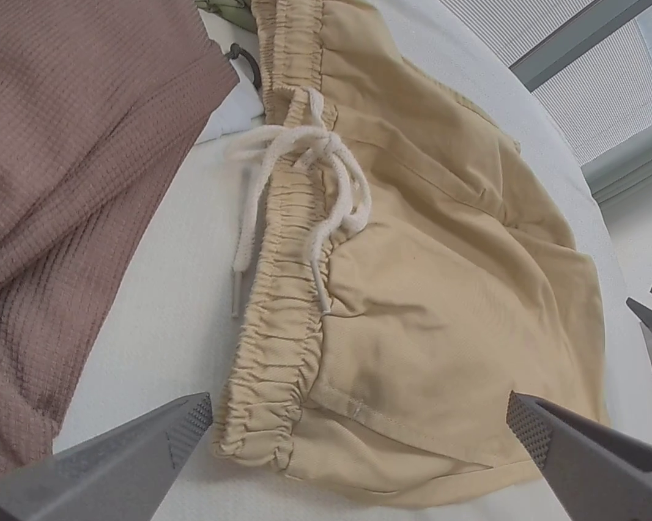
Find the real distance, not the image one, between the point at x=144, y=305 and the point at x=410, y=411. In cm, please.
Roughly 11.4cm in a straight line.

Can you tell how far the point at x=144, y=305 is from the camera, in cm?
That's 11.1cm.

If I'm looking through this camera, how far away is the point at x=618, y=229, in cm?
Roughly 144.1cm from the viewpoint.

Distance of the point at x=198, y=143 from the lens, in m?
The camera is 0.145m from the point at x=198, y=143.

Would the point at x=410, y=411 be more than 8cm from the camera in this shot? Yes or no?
yes

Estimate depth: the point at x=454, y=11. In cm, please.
97.1cm from the camera.

